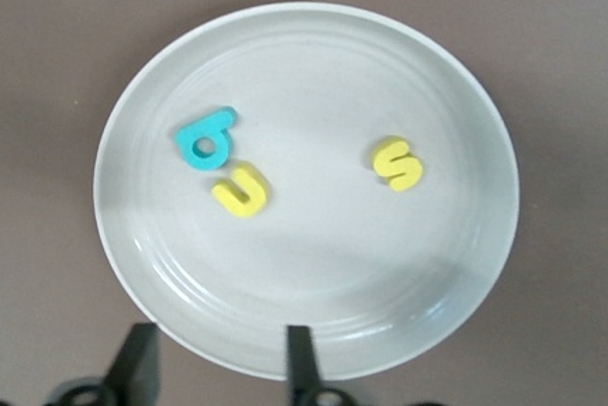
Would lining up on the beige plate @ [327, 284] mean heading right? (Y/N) Y
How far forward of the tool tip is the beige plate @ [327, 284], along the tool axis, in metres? approximately 0.129 m
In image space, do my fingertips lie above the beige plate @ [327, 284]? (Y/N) N
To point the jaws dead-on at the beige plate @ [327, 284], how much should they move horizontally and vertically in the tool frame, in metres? right by 0.049 m, down by 0.023 m
